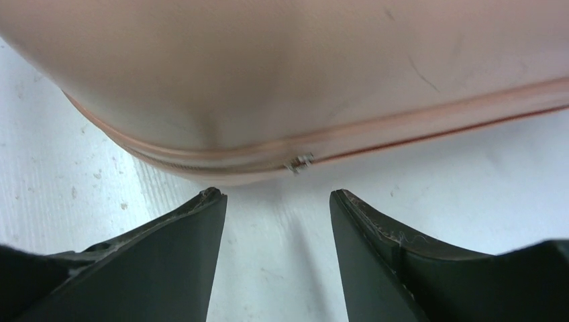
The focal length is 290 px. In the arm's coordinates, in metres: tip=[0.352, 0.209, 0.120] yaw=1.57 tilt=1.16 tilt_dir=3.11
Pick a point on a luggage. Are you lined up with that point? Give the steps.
Luggage: at (243, 90)
Where the gripper would land, going straight down: (268, 216)
Offset right in the picture ~ -0.015 m
Offset up in the picture ~ 0.028 m
Picture right, in the arm's axes = (cos(yaw), sin(yaw)) = (cos(1.57), sin(1.57)) = (0.001, 1.000)
Picture up, in the arm's axes = (-sin(yaw), cos(yaw)) = (-1.000, 0.001)
Move = offset right * picture right + offset up * picture up = -0.015 * (0.001, 1.000) + 0.028 * (-1.000, 0.001) = (-0.028, -0.015) m
Goal = tip + move = (0.352, 0.209) + (-0.028, -0.015) = (0.324, 0.194) m
Distance to move = sqrt((-0.028)**2 + (-0.015)**2) = 0.032 m
Lined up (within 0.02 m)? 0.032 >= 0.02, so no
